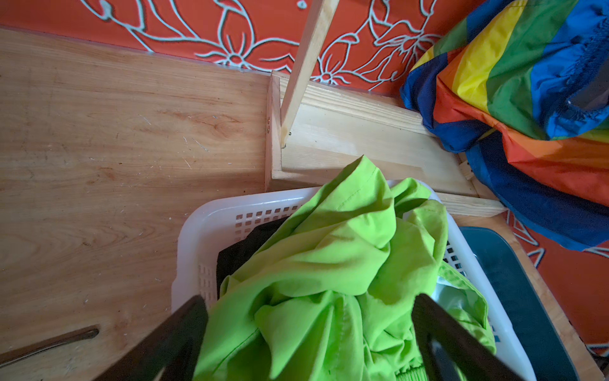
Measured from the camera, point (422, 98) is 0.531 m away.
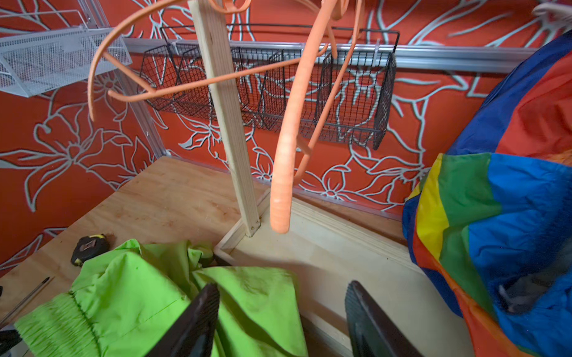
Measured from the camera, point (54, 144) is 0.589 m away.
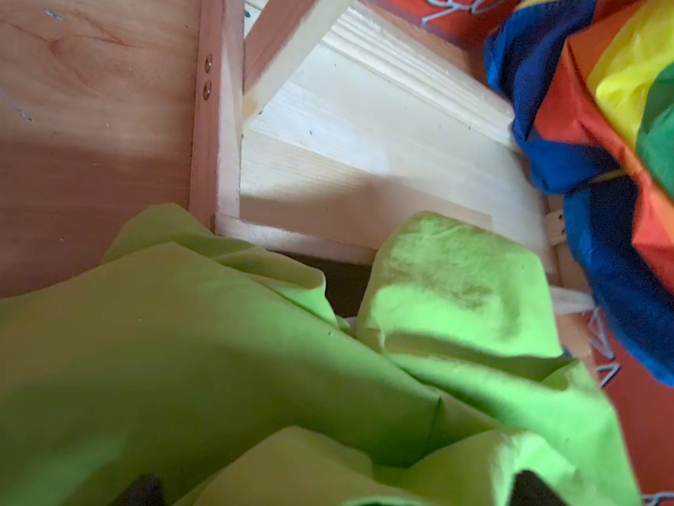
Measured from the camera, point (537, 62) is 0.491 m away.
